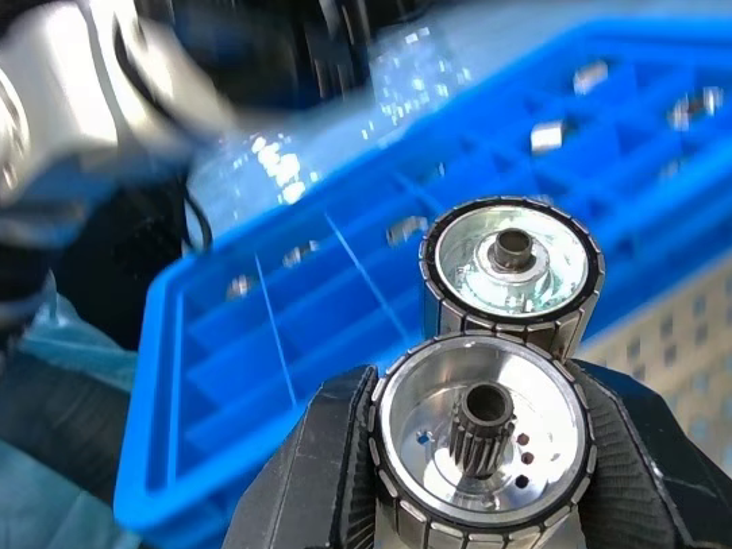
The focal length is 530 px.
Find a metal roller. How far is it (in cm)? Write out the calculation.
Position in the image: (484, 452)
Edge pixels: (376, 469), (590, 431)
Apparent size = sqrt((590 - 376)**2 + (469 - 431)**2) = 217 px
Actual size ~ 3.3 cm
Depth = focal length * actual size / apparent size = 530 * 3.3 / 217 = 8.1 cm
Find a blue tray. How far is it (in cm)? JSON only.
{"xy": [231, 370], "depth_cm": 29.3}
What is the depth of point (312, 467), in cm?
6.9
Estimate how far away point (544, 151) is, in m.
0.32
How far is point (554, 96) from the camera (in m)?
0.38
